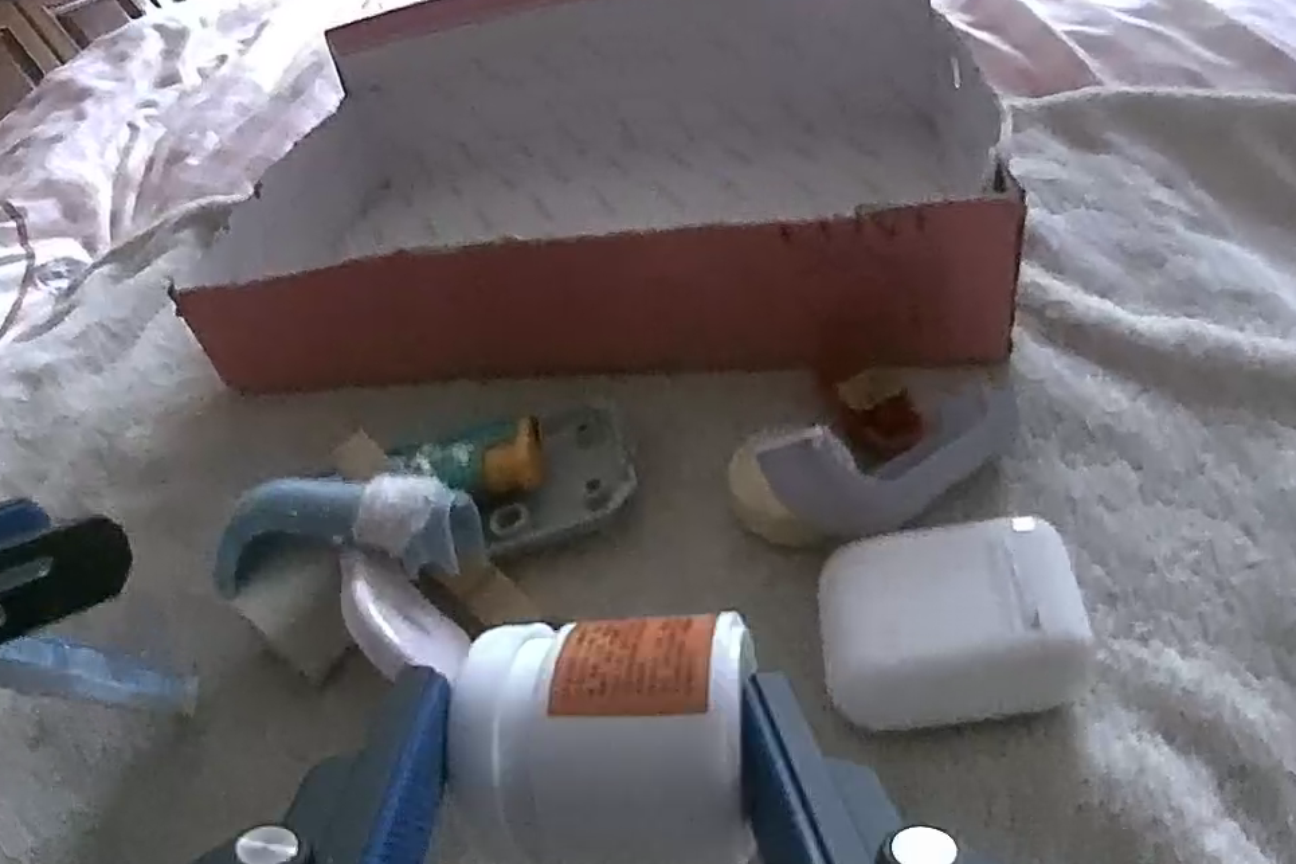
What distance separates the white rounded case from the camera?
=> about 5.7in
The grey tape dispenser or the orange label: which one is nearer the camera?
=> the orange label
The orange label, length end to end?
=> about 0.9in
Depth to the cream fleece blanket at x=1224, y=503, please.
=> about 6.3in
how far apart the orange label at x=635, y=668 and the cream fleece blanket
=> about 6.3in
